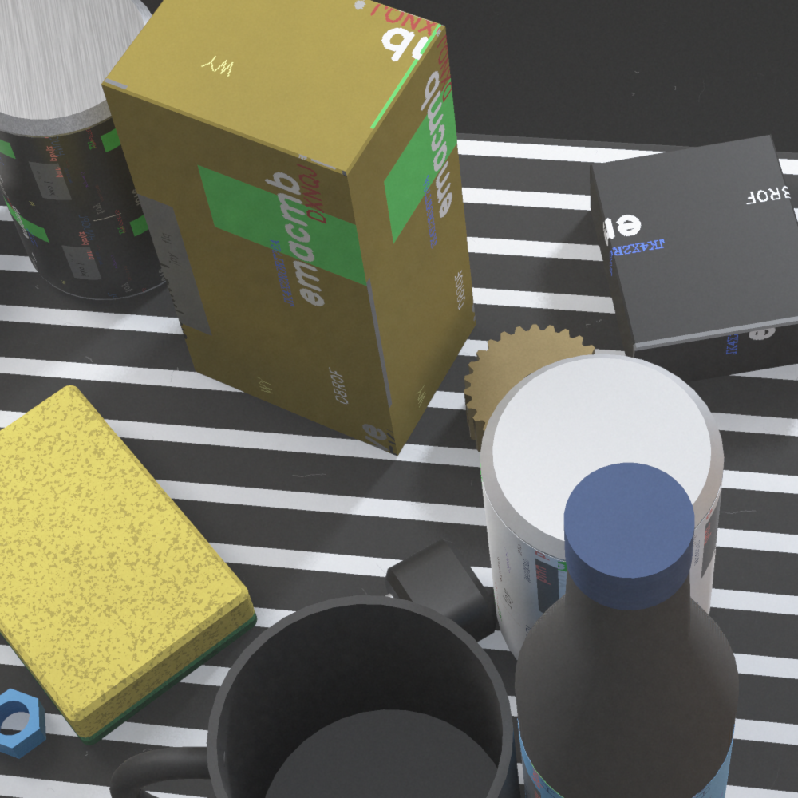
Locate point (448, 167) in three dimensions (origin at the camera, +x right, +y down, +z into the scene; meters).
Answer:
(0.017, -0.078, 0.679)

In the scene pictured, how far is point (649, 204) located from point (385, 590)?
0.18 meters

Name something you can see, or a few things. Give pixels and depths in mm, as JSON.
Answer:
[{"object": "box", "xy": [701, 257], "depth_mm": 744}, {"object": "sponge", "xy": [103, 570], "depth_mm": 704}]

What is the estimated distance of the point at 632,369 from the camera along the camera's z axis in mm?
627

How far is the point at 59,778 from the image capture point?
69.2cm

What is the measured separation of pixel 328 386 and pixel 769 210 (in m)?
0.18

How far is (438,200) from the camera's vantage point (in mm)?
682

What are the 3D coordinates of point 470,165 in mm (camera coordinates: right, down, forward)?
(29, -94, 813)

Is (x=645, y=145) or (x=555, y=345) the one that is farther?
(x=645, y=145)

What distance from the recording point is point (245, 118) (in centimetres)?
61.5

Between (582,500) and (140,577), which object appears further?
(140,577)

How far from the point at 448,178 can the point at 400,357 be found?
0.07 m

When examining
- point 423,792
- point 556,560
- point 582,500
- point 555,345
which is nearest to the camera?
point 582,500

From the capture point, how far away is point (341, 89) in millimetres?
617

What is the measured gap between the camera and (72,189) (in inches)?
28.67

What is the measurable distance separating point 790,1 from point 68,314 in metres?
1.15

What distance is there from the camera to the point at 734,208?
0.75m

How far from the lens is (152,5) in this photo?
6.096 ft
